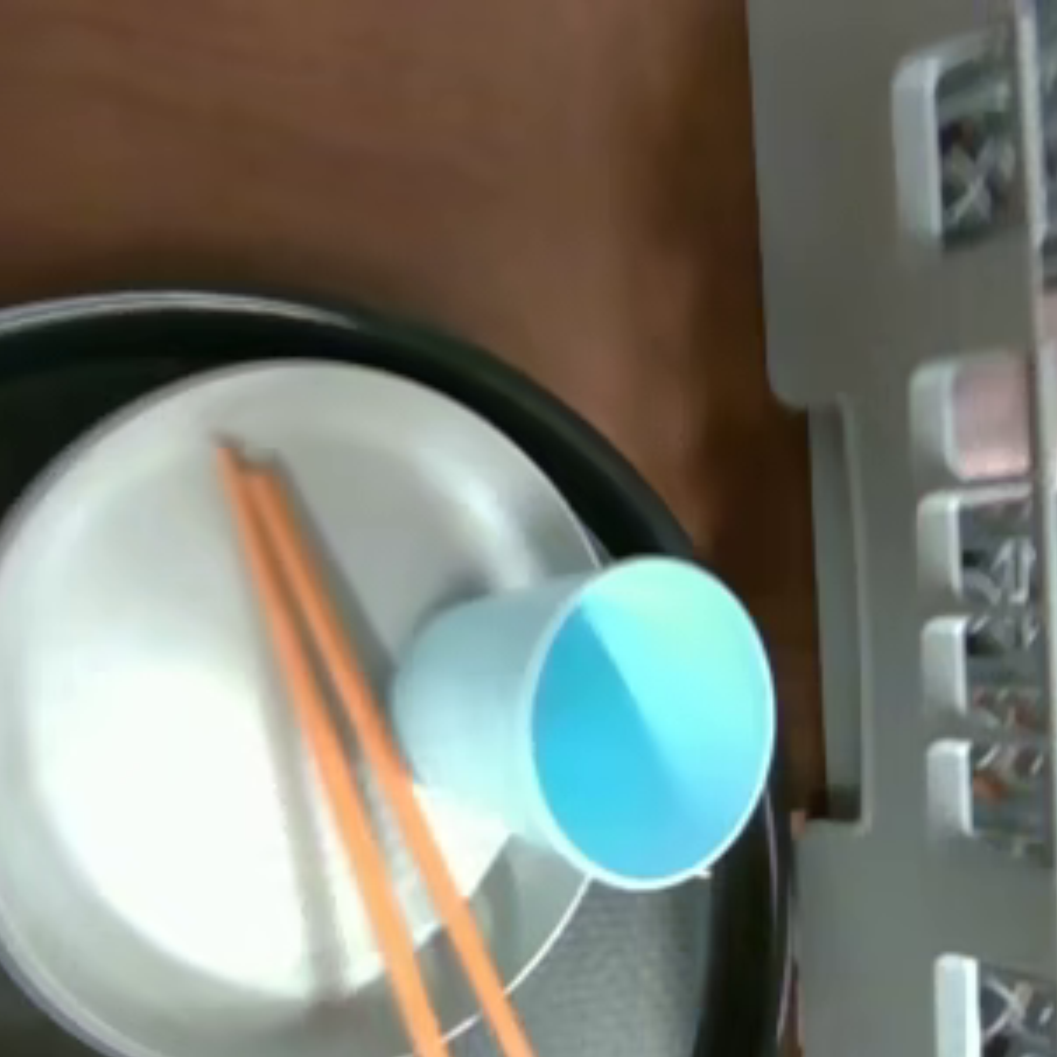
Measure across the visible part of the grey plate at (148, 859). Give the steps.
True span ≈ 18.0 cm
Edges: (102, 1049), (359, 368)
Span in pixels = √((359 - 102)² + (1049 - 368)²) = 728 px
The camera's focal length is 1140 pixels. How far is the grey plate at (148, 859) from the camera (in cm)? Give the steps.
Depth = focal length · true span / span in pixels = 1140 · 18.0 / 728 = 28.2 cm
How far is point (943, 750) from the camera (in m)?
0.368
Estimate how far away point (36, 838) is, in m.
0.271
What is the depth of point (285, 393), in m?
0.296
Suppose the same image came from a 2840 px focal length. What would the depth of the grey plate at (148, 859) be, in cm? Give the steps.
Depth = focal length · true span / span in pixels = 2840 · 18.0 / 728 = 70.2 cm
